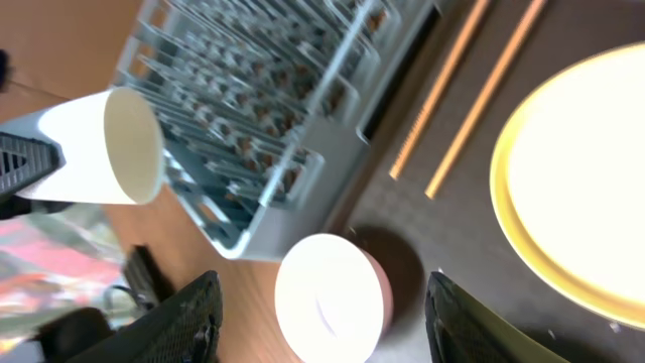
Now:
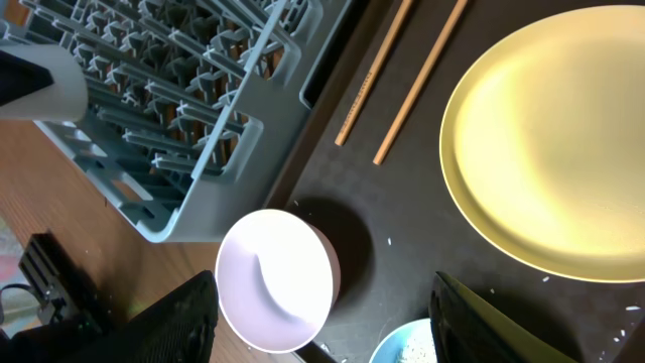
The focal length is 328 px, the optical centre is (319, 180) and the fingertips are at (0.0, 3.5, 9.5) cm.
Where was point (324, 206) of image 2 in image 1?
[378, 234]
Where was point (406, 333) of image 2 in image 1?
out of view
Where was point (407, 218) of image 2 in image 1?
[459, 250]
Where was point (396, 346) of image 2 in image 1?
out of view
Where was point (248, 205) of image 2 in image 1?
[309, 230]
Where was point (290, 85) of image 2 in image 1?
[349, 121]
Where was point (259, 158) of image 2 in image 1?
[319, 188]
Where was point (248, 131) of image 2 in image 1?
[309, 163]
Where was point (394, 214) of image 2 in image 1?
[447, 246]
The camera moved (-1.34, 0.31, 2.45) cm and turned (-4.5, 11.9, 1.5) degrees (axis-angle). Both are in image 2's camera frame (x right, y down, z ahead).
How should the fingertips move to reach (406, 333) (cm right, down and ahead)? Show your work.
Same point in image 1: out of view, so can't triangulate
Depth by eye ≈ 24.8 cm
Right of the camera = (x − centre x) × depth / focal length = (406 − 319) × 24.8 / 328 = 6.6 cm
Down from the camera = (y − centre y) × depth / focal length = (333 − 180) × 24.8 / 328 = 11.6 cm
Offset = (right, down, depth) − fingertips = (6.6, 11.6, 24.8) − (0.0, 3.5, 9.5) = (6.6, 8.1, 15.3) cm
Between the fingers? no
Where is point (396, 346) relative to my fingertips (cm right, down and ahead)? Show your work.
Same point in image 1: out of view, so can't triangulate
Depth by eye ≈ 25.2 cm
Right of the camera ≈ 6.0 cm
Down from the camera ≈ 12.9 cm
Offset = (right, down, depth) − fingertips = (6.0, 12.9, 25.2) − (0.0, 3.5, 9.5) = (6.0, 9.4, 15.7) cm
Between the fingers? no
